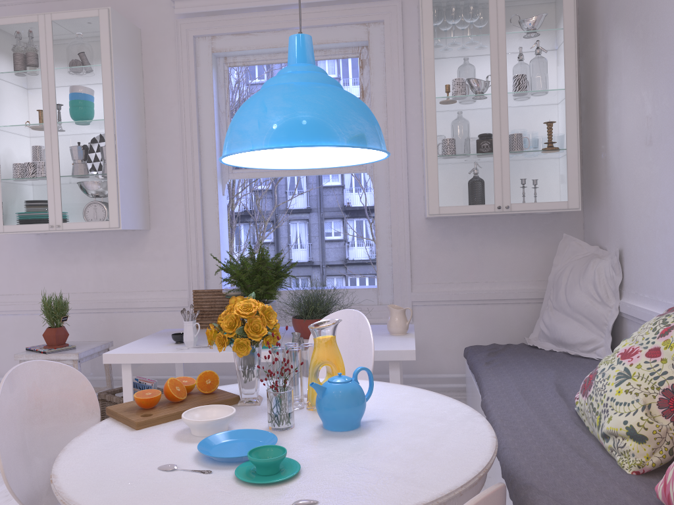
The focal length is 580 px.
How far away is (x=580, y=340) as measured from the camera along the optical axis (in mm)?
2998

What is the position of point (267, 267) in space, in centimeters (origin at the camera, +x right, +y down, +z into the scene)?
(-38, 8, 317)

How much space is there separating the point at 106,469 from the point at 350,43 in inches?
120

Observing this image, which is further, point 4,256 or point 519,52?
point 4,256

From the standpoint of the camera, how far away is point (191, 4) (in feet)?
12.1

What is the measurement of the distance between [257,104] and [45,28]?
2.44m

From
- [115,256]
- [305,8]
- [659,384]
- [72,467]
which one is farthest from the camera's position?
[115,256]

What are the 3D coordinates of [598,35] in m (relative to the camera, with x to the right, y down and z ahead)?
(1.41, -1.17, 3.14)

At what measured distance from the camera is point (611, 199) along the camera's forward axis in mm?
3019

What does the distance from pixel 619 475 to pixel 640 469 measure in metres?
0.05

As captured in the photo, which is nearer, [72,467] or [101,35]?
[72,467]

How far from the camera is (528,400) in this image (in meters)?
2.25

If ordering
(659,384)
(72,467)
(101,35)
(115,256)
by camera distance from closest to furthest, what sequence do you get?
(72,467) → (659,384) → (101,35) → (115,256)

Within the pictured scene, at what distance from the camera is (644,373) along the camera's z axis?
1.66 metres

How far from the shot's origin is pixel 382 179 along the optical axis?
3690 millimetres

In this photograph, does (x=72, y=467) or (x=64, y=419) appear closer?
(x=72, y=467)

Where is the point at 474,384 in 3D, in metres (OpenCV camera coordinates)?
(0.69, 0.67, 2.96)

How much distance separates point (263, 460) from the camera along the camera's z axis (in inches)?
49.7

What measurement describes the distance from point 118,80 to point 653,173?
9.61 ft

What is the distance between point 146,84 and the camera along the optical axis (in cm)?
382

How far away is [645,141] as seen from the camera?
257 centimetres

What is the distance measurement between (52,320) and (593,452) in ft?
9.69

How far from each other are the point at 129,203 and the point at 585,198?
2.75 m
